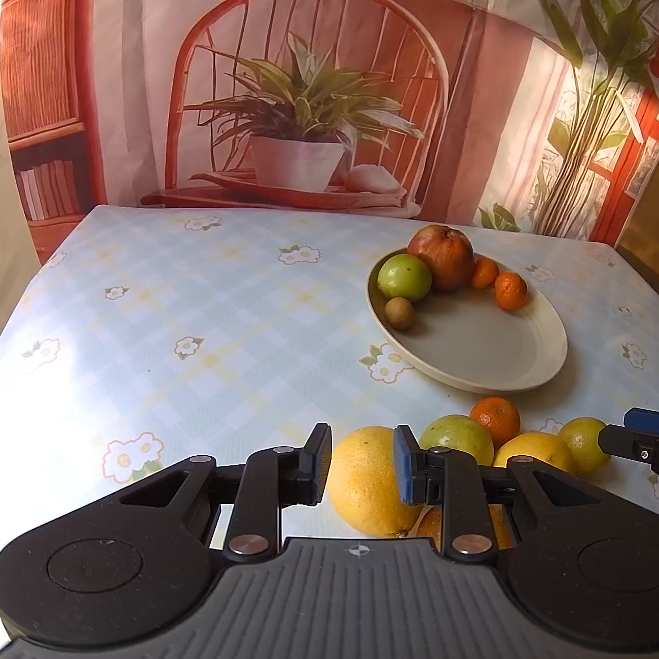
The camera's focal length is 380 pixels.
**With the green fruit @ (405, 275) as the goal, is the required motion of the yellow-green fruit @ (580, 433) to the left or to the right in the image?**
left

**Check this for me: is the green fruit @ (405, 275) narrower than 24 mm? Write 1 for yes and 0 for no.**
0

**Which way in the image, up or down, should the robot move the green fruit @ (405, 275) to put it at the yellow-green fruit @ (580, 433)?**
down

**Relative position in the image: is the lemon @ (546, 447) right or left of the green fruit @ (405, 275)?**
right

**would the red apple @ (444, 248) travel farther from the camera or closer to it on its way to the yellow-green fruit @ (580, 433)?**
closer

**Which way must the yellow-green fruit @ (580, 433) move to reach the red apple @ (444, 248), left or right?**
left

**Which direction in the image, down or up, should the lemon @ (546, 447) be moved toward the green fruit @ (405, 275)?**
up

